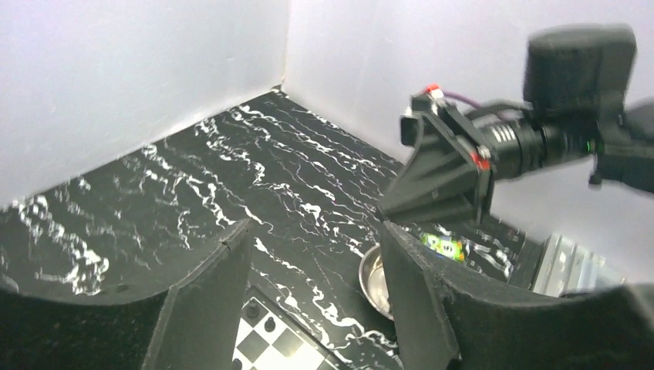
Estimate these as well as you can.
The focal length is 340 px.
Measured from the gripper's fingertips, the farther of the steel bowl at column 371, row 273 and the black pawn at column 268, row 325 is the steel bowl.
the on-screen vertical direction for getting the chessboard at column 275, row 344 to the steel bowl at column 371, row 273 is up
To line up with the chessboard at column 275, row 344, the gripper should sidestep left.
